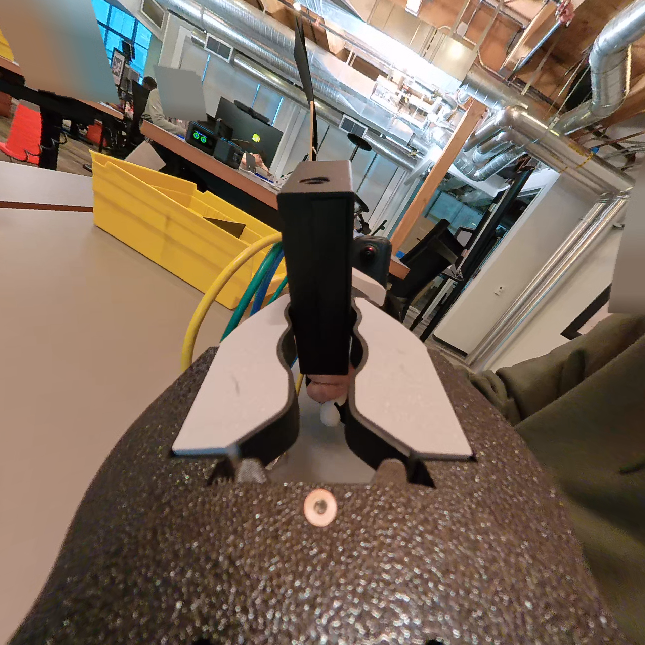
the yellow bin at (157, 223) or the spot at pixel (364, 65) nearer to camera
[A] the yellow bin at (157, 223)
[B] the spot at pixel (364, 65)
[A]
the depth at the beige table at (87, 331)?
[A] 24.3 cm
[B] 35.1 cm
[A]
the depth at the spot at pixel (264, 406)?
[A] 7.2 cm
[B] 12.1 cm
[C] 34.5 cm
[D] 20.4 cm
[A]
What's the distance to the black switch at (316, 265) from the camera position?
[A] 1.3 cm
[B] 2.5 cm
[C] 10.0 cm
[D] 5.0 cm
[C]
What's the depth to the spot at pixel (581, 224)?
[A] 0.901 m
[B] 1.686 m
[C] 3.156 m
[C]
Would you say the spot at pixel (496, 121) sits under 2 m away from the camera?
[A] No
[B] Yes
[A]
